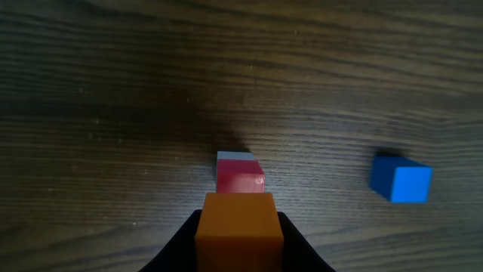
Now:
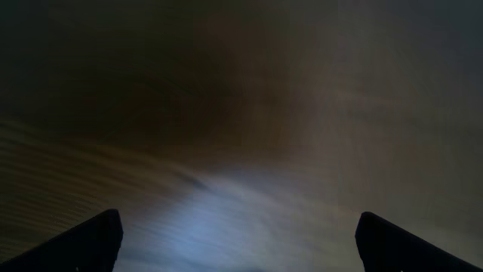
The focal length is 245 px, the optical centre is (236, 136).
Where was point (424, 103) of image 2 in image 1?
out of view
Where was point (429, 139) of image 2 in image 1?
out of view
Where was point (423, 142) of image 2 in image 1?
out of view
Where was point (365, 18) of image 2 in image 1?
out of view
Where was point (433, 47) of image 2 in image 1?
out of view
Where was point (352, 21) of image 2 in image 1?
out of view
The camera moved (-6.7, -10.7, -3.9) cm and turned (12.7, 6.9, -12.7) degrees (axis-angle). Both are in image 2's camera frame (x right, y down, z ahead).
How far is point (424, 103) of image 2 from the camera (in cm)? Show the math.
In image 1: out of view, so can't triangulate
Depth ≈ 24.4 cm
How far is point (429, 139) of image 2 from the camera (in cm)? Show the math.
In image 1: out of view, so can't triangulate
Depth ≈ 24.4 cm
